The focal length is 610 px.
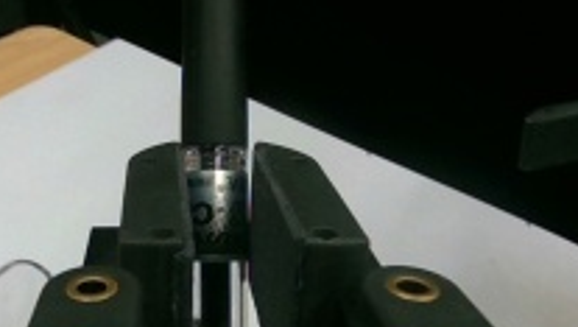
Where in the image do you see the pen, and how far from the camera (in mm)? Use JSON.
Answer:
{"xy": [213, 43], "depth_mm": 98}

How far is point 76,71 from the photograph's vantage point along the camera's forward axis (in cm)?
50.2

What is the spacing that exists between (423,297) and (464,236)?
380 millimetres

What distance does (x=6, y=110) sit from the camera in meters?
0.437

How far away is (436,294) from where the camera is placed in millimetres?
78

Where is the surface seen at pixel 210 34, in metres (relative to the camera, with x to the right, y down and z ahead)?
(-0.013, -0.020, 0.099)

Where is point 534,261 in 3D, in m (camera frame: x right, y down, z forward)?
(0.161, 0.067, 0.437)

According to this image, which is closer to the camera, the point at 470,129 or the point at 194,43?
the point at 194,43

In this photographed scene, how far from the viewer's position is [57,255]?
33.7cm

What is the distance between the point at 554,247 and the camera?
45.3cm

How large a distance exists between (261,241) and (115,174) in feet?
1.088

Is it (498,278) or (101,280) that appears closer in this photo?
(101,280)

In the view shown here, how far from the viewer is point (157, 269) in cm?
7.7

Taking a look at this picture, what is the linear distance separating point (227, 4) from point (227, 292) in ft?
0.153

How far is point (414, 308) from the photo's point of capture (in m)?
0.074

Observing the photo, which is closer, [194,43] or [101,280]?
[101,280]

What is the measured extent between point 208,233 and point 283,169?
1.6 cm

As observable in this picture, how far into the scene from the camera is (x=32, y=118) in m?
0.436
